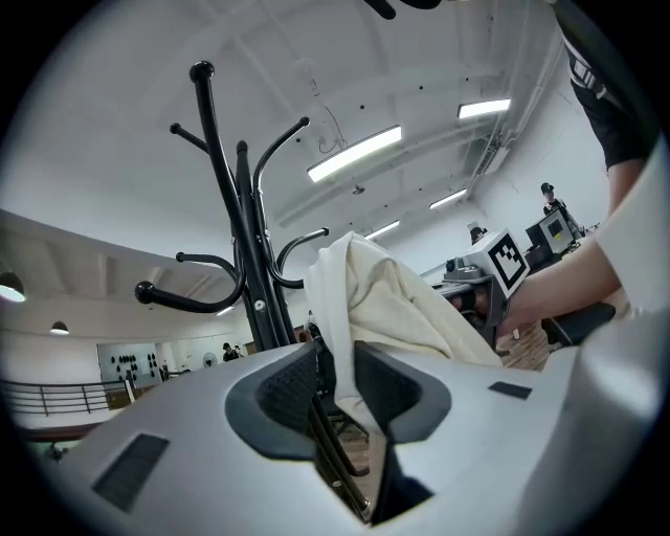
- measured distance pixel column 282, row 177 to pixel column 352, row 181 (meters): 1.3
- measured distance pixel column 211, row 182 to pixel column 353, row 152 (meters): 2.0
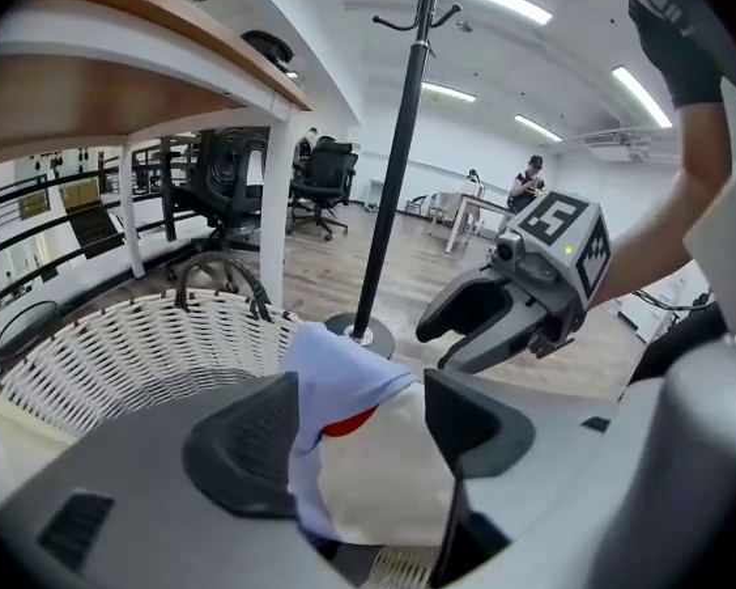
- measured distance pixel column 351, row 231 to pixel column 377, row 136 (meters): 3.7
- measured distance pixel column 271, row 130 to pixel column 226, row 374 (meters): 0.5
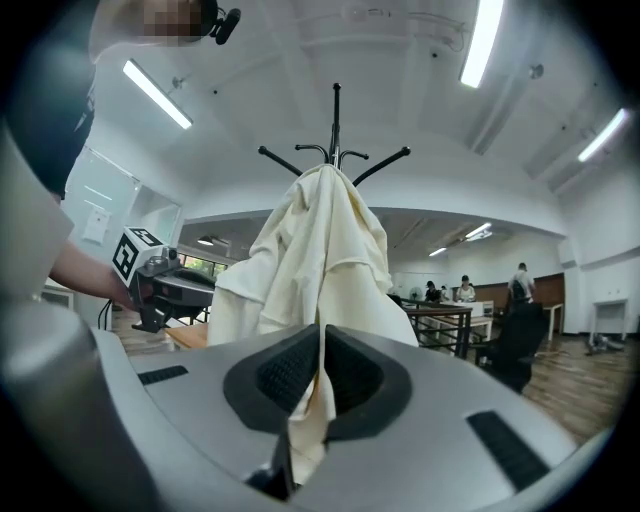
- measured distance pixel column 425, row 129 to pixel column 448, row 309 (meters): 2.7
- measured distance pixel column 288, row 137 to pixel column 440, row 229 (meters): 5.2
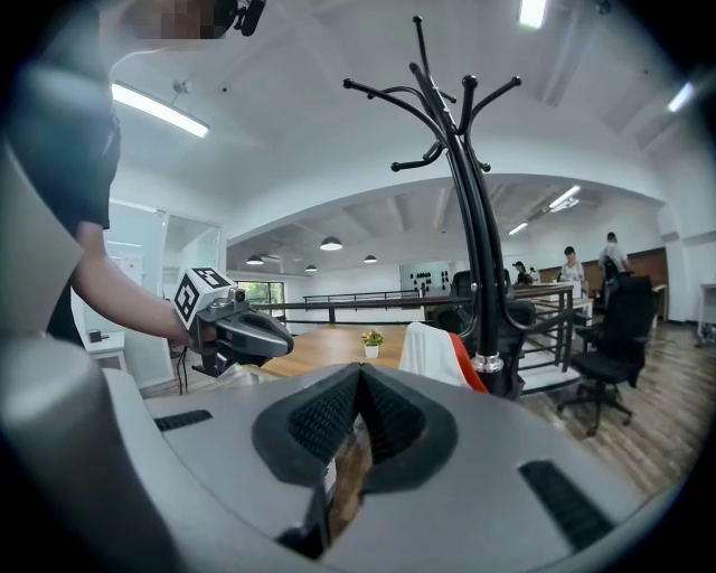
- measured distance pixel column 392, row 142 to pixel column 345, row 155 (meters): 0.6
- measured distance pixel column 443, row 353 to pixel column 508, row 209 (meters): 6.2
